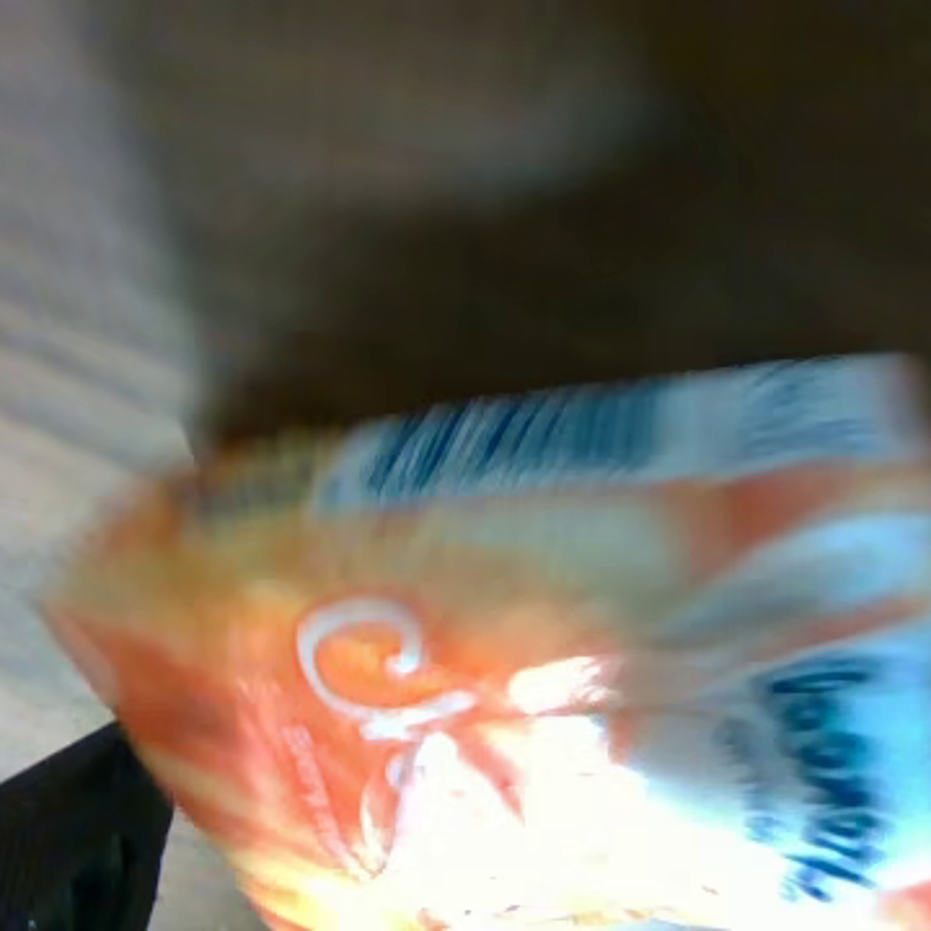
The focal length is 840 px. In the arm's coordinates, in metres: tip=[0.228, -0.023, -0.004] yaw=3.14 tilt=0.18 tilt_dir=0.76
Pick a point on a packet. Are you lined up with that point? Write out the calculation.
Packet: pixel (528, 650)
Going straight down, the gripper lands at: (522, 764)
Error right in the picture ≈ 0.002 m
Error up in the picture ≈ 0.030 m
Picture right, in the arm's axes = (cos(yaw), sin(yaw)) = (cos(3.14), sin(3.14)) = (-1.000, 0.002)
Picture up, in the arm's axes = (-sin(yaw), cos(yaw)) = (-0.002, -1.000)
Move = error right × picture right + error up × picture up = 0.002 × (-1.000, 0.002) + 0.030 × (-0.002, -1.000) = (-0.002, -0.030) m
Goal = tip + move = (0.228, -0.023) + (-0.002, -0.030) = (0.226, -0.053) m
Length of the move = √((-0.002)² + (-0.030)²) = 0.030 m
Lined up (within 0.02 m)? 0.030 ≥ 0.02, so no
